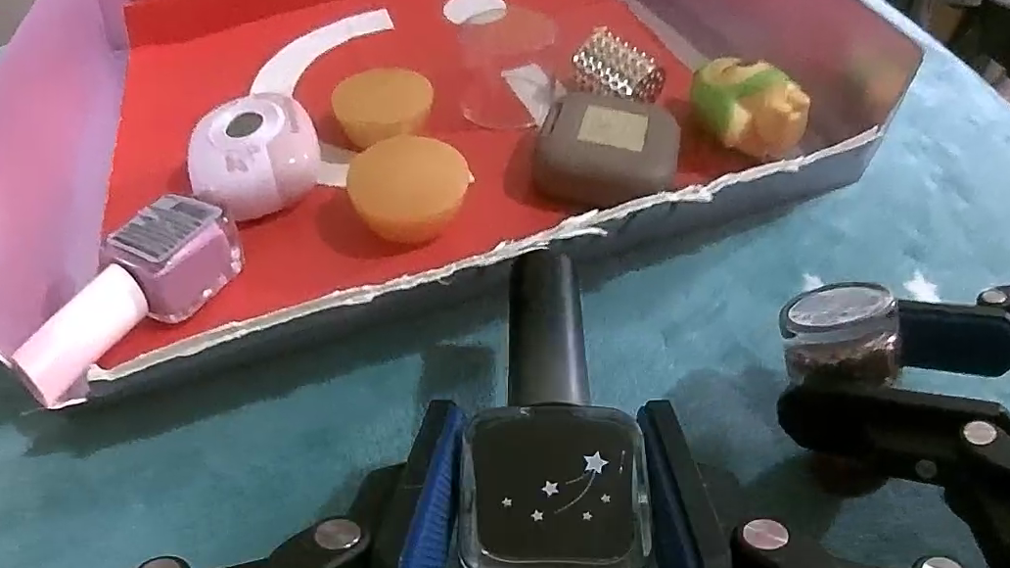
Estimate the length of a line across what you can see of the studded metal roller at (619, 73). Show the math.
Real span ~ 3.7 cm
Endpoints: (577, 47), (657, 97)
Span in the image = sqrt((657 - 577)**2 + (97 - 47)**2) = 94 px
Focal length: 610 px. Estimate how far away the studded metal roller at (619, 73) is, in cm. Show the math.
Distance from the camera = focal length * real span / span in the image = 610 * 3.7 / 94 = 24.0 cm
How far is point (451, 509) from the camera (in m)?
0.10
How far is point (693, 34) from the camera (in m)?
0.30
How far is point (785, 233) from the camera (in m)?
0.21
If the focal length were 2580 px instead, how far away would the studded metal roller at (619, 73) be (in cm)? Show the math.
Distance from the camera = focal length * real span / span in the image = 2580 * 3.7 / 94 = 101.6 cm
